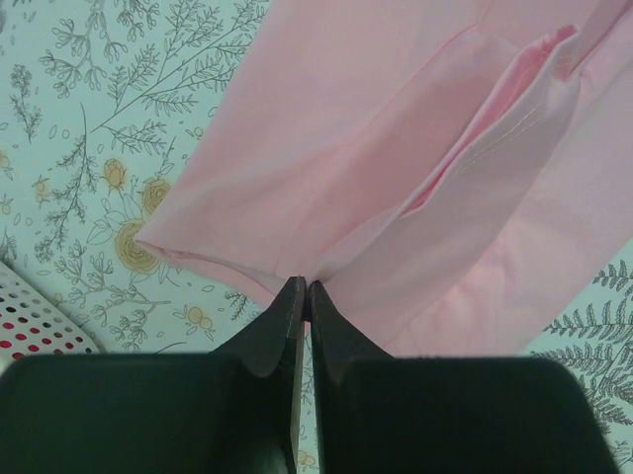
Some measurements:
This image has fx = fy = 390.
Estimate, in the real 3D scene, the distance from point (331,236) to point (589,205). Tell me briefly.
As the crow flies, point (331,236) to point (589,205) is 5.8 inches.
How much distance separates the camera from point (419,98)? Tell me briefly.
In camera coordinates, point (419,98) has a depth of 8.8 inches.
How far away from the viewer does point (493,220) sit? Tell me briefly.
Point (493,220) appears at a camera distance of 8.8 inches.
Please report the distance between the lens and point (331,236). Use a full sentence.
Seen from the camera, point (331,236) lies at a depth of 9.9 inches.
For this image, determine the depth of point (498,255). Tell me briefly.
The image puts point (498,255) at a depth of 9.0 inches.
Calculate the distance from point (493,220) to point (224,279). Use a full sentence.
The segment joining point (493,220) and point (224,279) has a length of 7.0 inches.
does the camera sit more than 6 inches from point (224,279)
yes
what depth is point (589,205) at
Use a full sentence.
Relative to the camera, point (589,205) sits at a depth of 8.3 inches.
